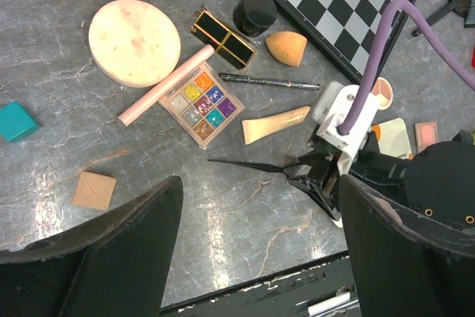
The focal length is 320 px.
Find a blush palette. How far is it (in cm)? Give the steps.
Position in the image: (200, 102)
Edges: (182, 81), (224, 127)
Size in pixels = sqrt((224 - 182)^2 + (127 - 81)^2) = 62 px
Actual size ≈ 6.9 cm
Distance from the camera = focal length * actual size / size in pixels = 320 * 6.9 / 62 = 35.6 cm
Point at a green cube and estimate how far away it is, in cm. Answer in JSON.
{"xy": [12, 122], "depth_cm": 26.3}
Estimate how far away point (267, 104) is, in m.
0.402
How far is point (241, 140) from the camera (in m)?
0.382
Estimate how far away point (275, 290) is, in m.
0.385
